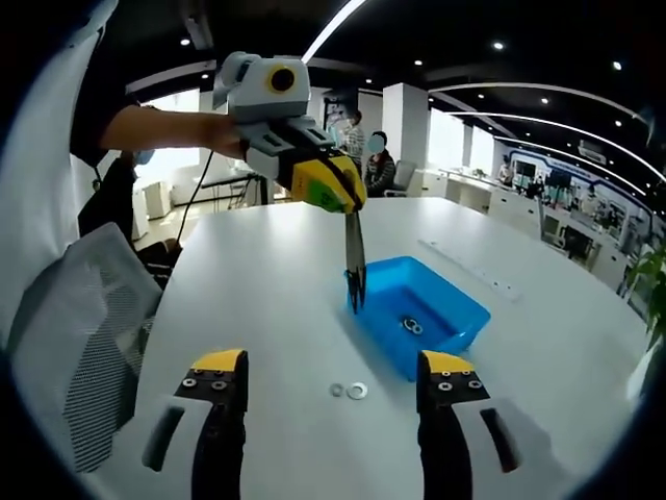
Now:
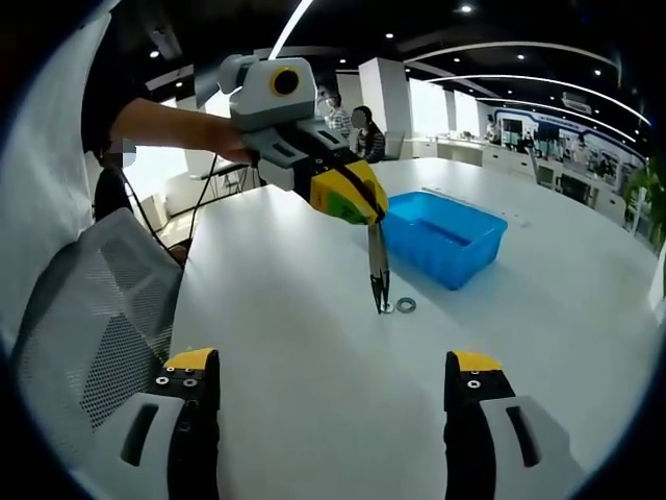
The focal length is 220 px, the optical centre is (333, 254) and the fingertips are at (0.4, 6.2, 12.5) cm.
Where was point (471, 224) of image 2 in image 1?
[454, 307]
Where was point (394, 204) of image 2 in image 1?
[378, 270]
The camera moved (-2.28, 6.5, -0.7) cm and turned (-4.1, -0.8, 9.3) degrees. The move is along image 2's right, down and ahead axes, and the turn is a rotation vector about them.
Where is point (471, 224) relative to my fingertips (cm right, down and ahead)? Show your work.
Match in image 1: (454, 307)
Lens distortion: too large to triangulate
Depth by eye ≈ 26.5 cm
Right of the camera ≈ 19.5 cm
Down from the camera ≈ -4.3 cm
From the fingertips = (right, down, depth) - fingertips = (19.5, -4.3, 26.5) - (0.4, 6.2, 12.5) = (19.1, -10.5, 14.0) cm
Is that point where the fingertips would close? no
